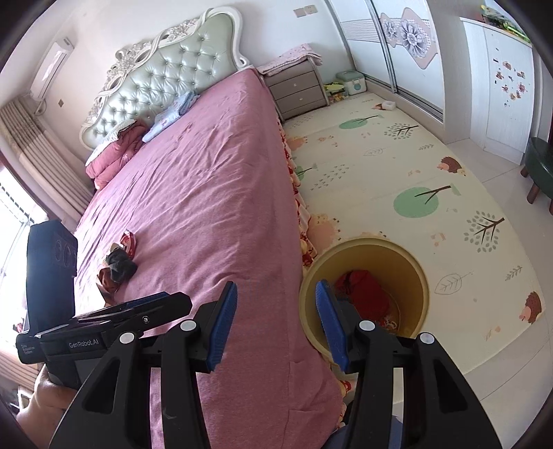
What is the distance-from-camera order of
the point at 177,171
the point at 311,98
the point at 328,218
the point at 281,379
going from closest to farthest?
the point at 281,379 → the point at 177,171 → the point at 328,218 → the point at 311,98

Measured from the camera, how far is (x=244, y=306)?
0.229 m

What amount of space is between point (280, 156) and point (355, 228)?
1.313 feet

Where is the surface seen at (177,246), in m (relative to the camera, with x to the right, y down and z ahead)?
(-0.159, 0.022, 0.321)

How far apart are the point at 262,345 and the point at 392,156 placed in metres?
1.059

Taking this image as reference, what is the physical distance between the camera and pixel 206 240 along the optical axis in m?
0.301

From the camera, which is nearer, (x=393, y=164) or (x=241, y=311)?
(x=241, y=311)

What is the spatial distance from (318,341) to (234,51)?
6.437ft

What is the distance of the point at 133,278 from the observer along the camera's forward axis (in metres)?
0.325

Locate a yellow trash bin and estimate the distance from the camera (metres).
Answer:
(420,275), 0.364 metres

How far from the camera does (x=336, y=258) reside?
0.495 metres

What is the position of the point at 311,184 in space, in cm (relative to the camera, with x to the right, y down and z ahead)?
(18.1, -23.7, 102.7)

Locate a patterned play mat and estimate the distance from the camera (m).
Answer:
[397, 173], 0.843 m

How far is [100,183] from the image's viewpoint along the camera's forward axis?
146.6 cm

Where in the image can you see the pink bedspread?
(207, 180)

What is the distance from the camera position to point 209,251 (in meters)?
0.288

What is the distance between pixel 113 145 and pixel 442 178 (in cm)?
217.5

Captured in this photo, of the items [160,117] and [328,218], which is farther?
[160,117]

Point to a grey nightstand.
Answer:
(299, 90)

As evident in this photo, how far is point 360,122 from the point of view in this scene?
1.186m

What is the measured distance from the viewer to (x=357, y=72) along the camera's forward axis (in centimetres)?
138.2
